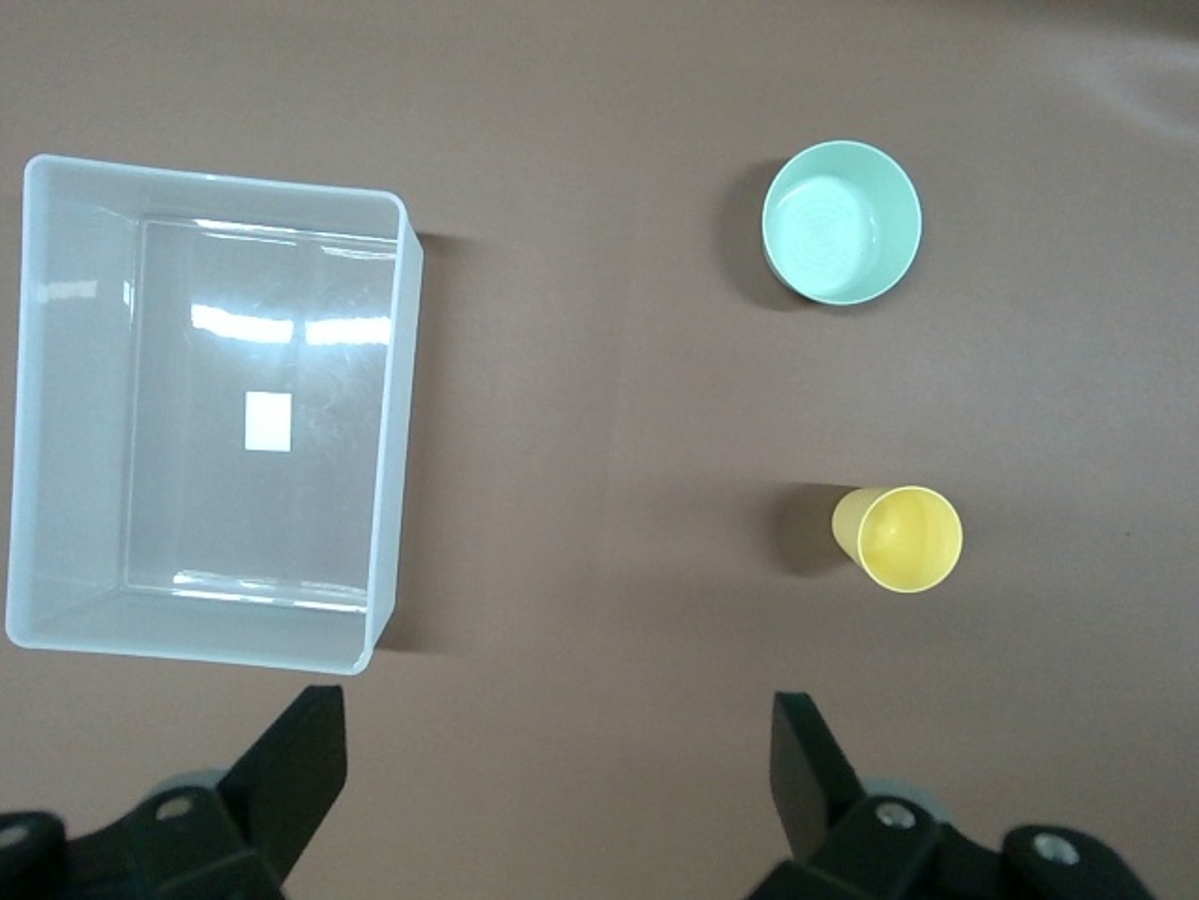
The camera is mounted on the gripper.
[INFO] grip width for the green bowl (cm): 12
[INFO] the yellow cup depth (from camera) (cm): 58
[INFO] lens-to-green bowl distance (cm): 58
